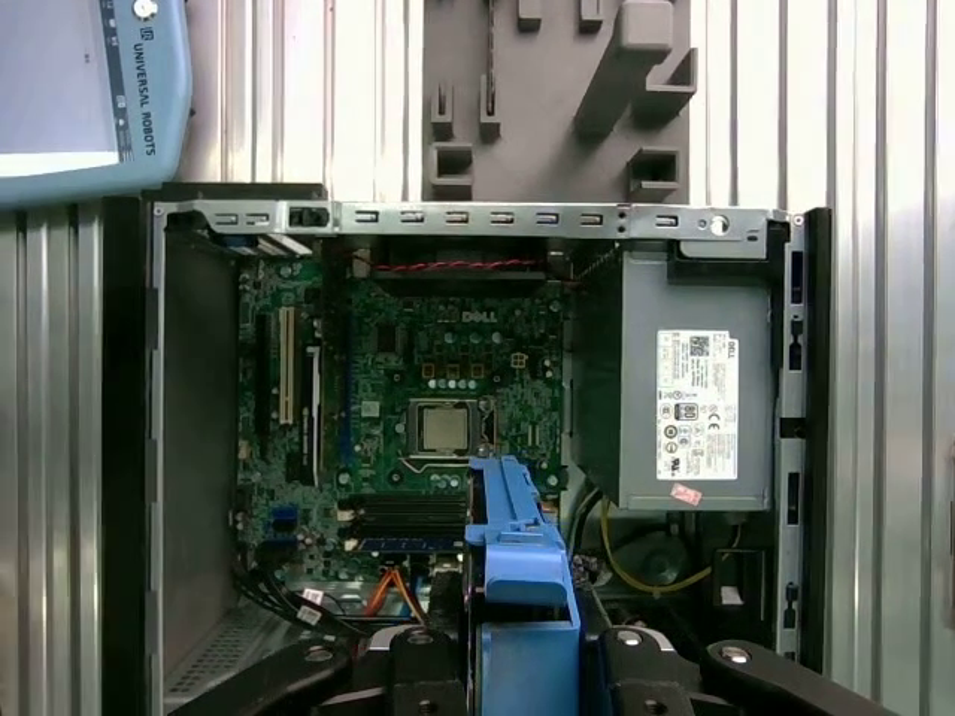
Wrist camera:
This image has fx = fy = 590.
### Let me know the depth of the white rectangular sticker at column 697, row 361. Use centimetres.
30.5

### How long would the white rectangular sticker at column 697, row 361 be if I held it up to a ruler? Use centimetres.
7.7

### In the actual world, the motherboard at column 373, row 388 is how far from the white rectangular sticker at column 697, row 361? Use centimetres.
23.7

